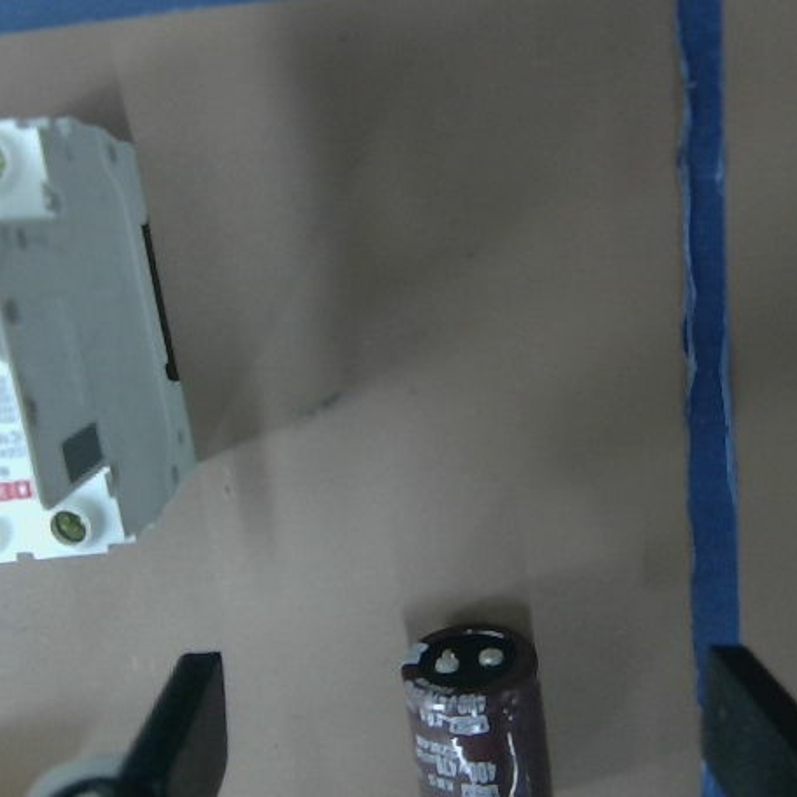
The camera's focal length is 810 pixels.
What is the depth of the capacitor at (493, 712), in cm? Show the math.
Real size ~ 2.9 cm
Edge pixels: (409, 721), (542, 707)
Size in the image = sqrt((542 - 409)**2 + (721 - 707)**2) = 134 px
Distance = focal length * real size / size in the image = 810 * 2.9 / 134 = 17.5 cm
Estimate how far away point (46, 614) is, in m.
0.198
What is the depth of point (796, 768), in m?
0.112
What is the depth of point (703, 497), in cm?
18.2
